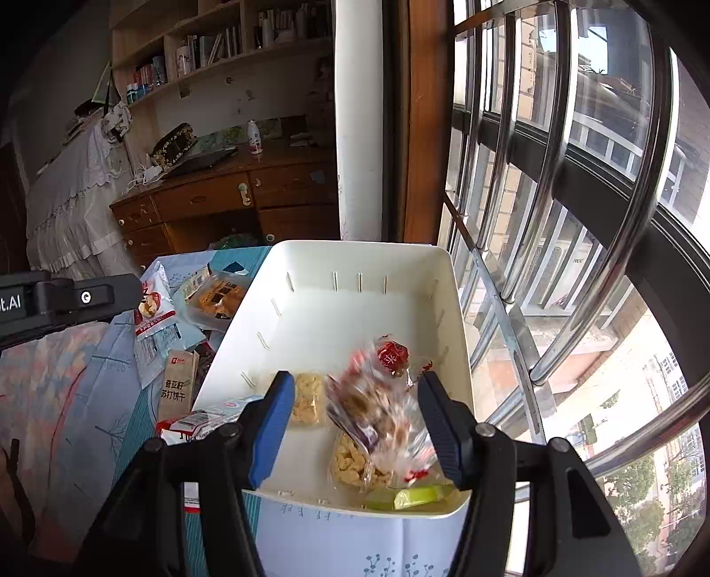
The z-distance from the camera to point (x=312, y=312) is 39.4 centimeters.
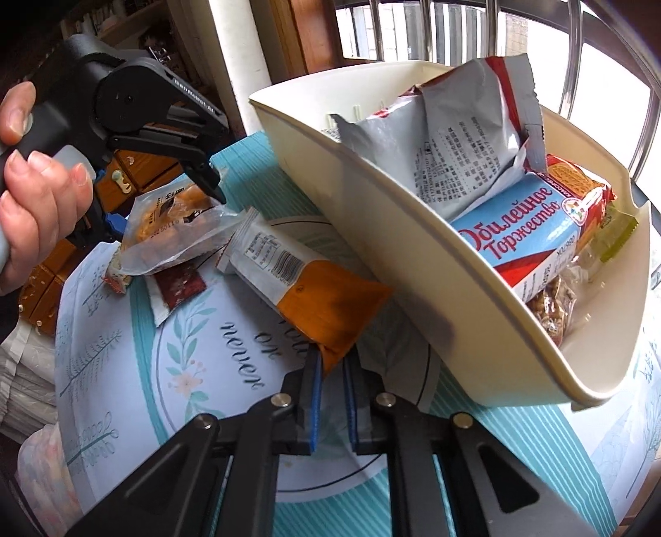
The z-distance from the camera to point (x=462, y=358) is 10.1 centimeters.
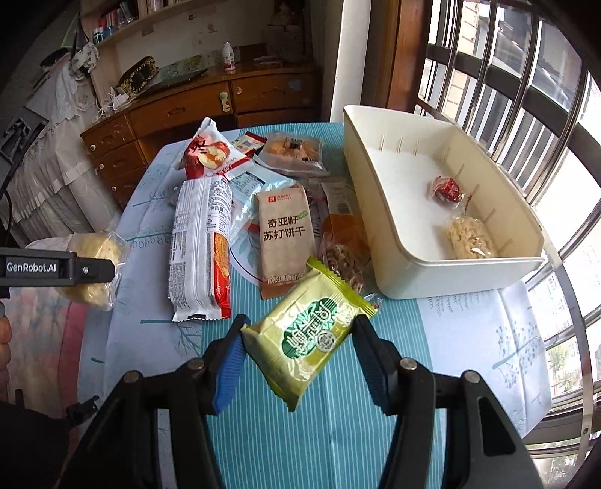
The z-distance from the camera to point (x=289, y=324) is 10.1 centimeters.
